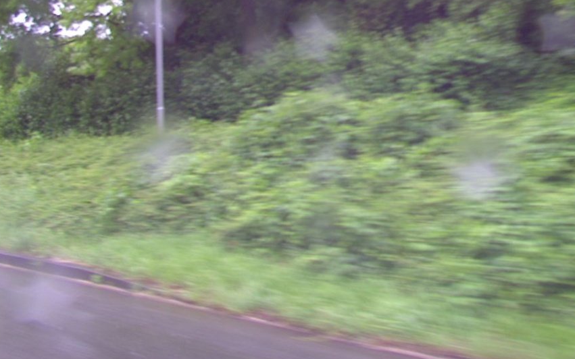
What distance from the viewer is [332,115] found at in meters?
9.35

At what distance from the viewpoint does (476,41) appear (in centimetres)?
1343

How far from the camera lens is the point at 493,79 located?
45.0 ft

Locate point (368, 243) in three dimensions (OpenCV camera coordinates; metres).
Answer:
(0.81, 0.61, 6.67)

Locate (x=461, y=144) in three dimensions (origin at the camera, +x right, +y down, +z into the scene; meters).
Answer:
(2.20, -0.43, 8.38)

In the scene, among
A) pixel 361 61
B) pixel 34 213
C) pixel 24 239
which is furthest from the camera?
pixel 361 61

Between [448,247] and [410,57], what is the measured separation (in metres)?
8.47

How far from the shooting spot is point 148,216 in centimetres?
1004

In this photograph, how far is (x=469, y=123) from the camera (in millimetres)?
9025

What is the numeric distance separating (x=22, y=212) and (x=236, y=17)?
42.0ft

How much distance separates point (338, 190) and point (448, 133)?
1780 millimetres

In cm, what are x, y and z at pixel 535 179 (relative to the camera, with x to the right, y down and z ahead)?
(251, 0, 670)

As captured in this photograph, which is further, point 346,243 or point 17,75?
point 17,75

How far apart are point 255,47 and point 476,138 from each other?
13399mm

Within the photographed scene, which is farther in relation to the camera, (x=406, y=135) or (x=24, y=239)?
(x=24, y=239)

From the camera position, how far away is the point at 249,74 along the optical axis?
1805 cm

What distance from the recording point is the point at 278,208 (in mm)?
8024

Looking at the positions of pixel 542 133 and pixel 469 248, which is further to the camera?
pixel 542 133

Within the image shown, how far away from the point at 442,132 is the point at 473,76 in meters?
5.50

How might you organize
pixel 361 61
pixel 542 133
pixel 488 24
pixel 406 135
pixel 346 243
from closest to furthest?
pixel 346 243
pixel 542 133
pixel 406 135
pixel 488 24
pixel 361 61

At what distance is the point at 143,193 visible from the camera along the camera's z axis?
11.0 m

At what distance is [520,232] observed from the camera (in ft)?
18.8

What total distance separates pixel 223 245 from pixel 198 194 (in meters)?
1.55
